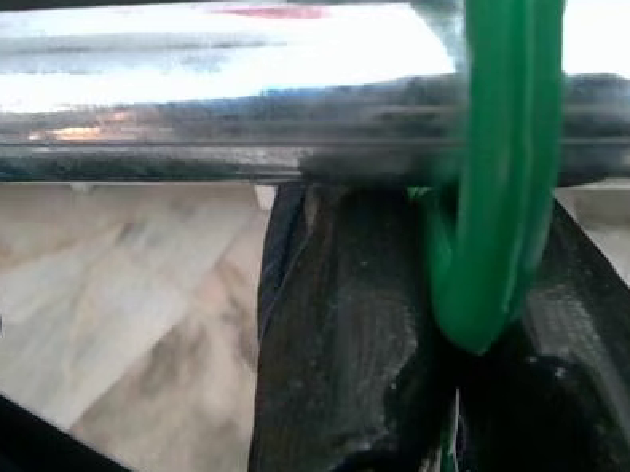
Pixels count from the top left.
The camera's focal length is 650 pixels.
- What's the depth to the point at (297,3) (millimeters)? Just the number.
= 83
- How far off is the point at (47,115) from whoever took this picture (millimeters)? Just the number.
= 87
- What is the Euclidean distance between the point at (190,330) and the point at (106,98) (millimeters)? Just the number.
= 996
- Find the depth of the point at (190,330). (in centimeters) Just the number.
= 105.1
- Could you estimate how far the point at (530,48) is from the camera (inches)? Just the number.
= 2.4
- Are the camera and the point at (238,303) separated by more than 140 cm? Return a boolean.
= false
